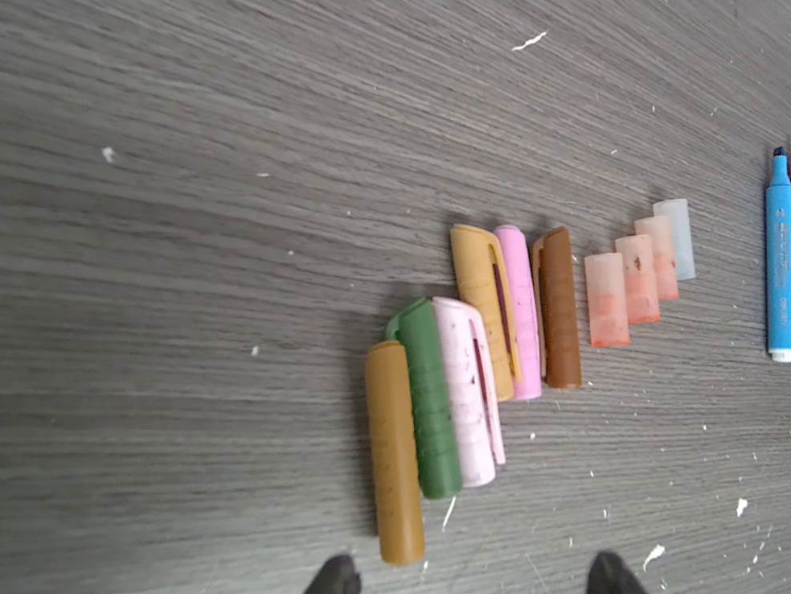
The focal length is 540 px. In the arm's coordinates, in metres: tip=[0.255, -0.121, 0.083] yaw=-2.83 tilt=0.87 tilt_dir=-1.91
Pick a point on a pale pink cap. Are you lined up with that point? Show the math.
Pale pink cap: at (655, 226)
Spot straight below the gripper: (310, 513)
Offset right in the picture ≈ 0.149 m
Offset up in the picture ≈ 0.100 m
Picture right, in the arm's axes = (cos(yaw), sin(yaw)) = (cos(-2.83), sin(-2.83)) = (-0.952, -0.307)
Picture up, in the arm's axes = (-sin(yaw), cos(yaw)) = (0.307, -0.952)
Move = offset right × picture right + offset up × picture up = 0.149 × (-0.952, -0.307) + 0.100 × (0.307, -0.952) = (-0.111, -0.141) m
Target = tip + move = (0.255, -0.121) + (-0.111, -0.141) = (0.144, -0.262) m
Distance to move = √((-0.111)² + (-0.141)²) = 0.179 m
Lined up (within 0.02 m)? 0.179 ≥ 0.02, so no
